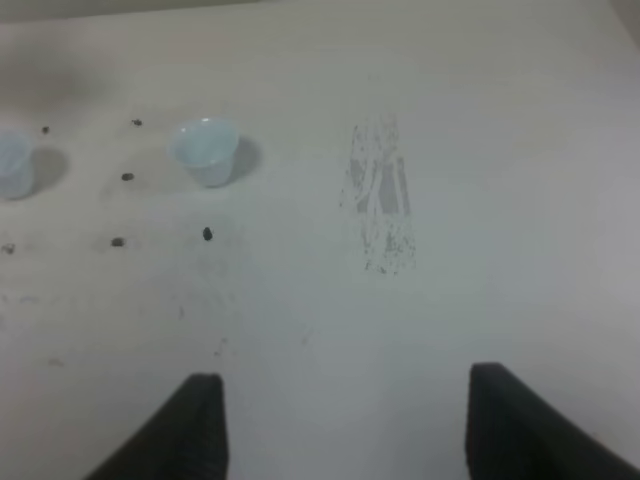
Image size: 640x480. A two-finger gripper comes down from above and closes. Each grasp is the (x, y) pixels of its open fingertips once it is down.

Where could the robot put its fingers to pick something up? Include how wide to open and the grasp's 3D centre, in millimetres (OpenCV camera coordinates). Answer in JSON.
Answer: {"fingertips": [[164, 178], [256, 154]], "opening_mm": 77, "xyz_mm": [-87, -64, 494]}

